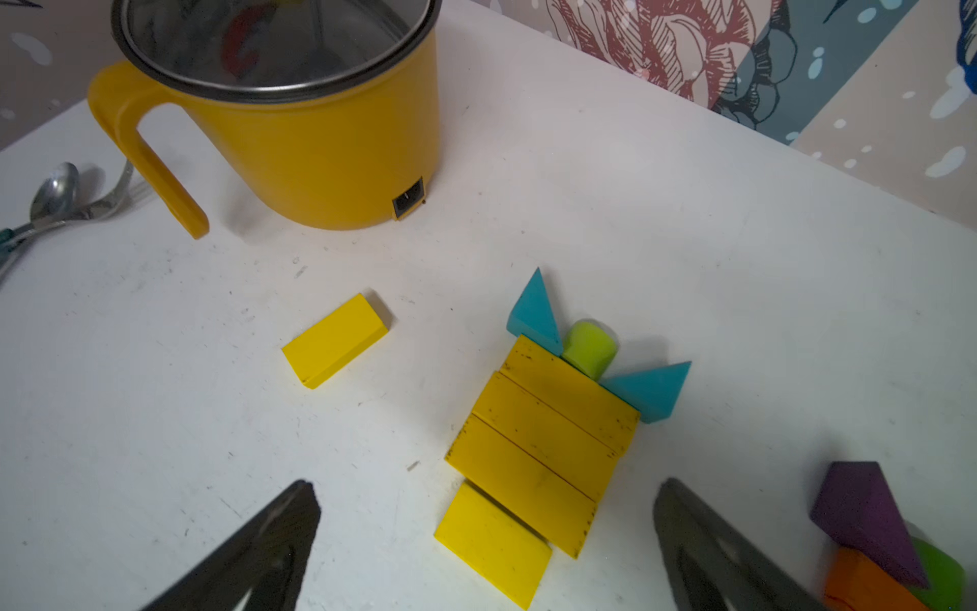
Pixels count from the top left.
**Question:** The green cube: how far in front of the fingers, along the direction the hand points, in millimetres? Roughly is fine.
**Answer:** 133

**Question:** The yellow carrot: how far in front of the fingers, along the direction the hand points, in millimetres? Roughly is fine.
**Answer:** 98

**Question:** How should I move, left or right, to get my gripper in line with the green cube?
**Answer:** right

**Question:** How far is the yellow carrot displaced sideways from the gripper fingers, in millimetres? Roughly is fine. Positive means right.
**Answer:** +36

